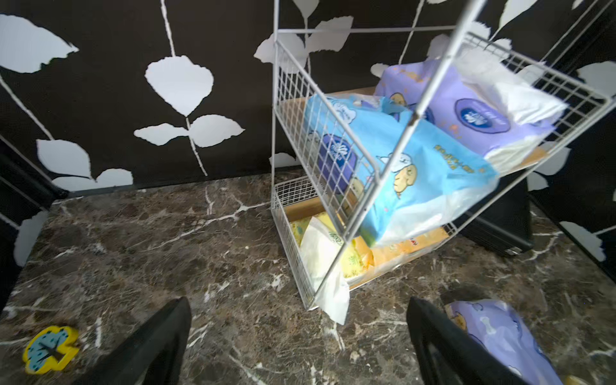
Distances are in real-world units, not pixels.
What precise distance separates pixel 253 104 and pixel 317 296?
13.49 inches

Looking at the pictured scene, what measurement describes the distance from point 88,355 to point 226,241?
226 millimetres

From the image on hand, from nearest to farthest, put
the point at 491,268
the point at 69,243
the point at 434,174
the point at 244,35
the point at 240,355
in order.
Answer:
1. the point at 434,174
2. the point at 240,355
3. the point at 244,35
4. the point at 69,243
5. the point at 491,268

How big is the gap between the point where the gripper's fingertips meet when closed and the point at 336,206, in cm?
10.1

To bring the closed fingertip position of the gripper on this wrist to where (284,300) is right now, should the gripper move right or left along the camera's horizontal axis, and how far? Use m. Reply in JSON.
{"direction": "left", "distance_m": 0.030}

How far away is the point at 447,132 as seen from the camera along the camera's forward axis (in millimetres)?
188

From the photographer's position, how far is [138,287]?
352 millimetres

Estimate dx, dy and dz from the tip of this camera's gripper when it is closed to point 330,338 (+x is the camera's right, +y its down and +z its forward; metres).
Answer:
(0.045, 0.175, 0.248)

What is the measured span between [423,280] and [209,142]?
0.51m

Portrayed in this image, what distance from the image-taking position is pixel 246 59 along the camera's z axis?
365 mm

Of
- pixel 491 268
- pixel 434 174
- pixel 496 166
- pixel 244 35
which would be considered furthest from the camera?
pixel 491 268

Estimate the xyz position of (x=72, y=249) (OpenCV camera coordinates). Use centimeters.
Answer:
(-40.0, 10.3, 37.5)

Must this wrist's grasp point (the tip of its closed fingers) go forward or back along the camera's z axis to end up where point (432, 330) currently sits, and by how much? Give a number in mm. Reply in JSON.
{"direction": "back", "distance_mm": 18}

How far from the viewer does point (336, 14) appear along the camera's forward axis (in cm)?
35.1

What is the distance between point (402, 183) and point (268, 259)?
0.31 metres

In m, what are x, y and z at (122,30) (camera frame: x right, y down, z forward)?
(-0.246, -0.200, 0.294)

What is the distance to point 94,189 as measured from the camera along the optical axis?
458 millimetres

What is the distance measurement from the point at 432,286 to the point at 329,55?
450 mm

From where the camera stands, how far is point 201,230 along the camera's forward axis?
42.4 cm

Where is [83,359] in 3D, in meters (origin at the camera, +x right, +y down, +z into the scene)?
(-0.299, 0.221, 0.294)

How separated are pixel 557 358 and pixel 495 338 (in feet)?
0.55

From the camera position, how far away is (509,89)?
0.602ft

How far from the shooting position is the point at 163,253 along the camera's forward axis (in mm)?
389

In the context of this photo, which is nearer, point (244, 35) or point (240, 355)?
point (240, 355)

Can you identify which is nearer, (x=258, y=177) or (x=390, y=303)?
(x=390, y=303)

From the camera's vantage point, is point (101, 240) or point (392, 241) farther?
point (101, 240)

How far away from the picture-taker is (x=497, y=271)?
447 millimetres
